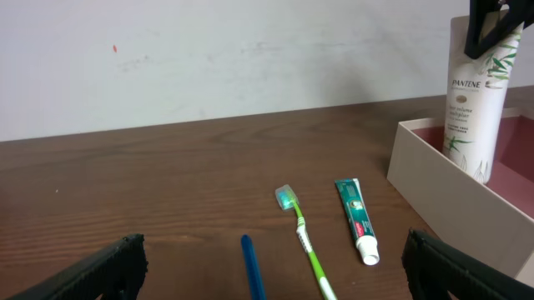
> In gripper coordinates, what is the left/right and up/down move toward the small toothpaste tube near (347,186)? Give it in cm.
Move the gripper 10.6 cm right and 13.3 cm down.
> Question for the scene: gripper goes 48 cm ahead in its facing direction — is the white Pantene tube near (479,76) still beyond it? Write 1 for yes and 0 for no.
0
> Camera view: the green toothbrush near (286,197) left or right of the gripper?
Hmm, right.
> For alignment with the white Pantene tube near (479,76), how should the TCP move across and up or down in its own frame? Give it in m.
The in-plane displacement from the gripper axis to the white Pantene tube near (479,76) amounts to 0.210 m right and 0.021 m up.
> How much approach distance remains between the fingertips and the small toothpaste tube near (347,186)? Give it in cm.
About 23.8 cm.
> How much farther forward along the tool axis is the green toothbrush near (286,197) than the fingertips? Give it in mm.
Approximately 228 mm.
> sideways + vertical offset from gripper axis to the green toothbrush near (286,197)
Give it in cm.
Aligning the claw with the green toothbrush near (286,197) in the tool frame takes 2.3 cm right and 14.3 cm down.
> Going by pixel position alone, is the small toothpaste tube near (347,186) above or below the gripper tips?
In the picture, the small toothpaste tube near (347,186) is above the gripper tips.
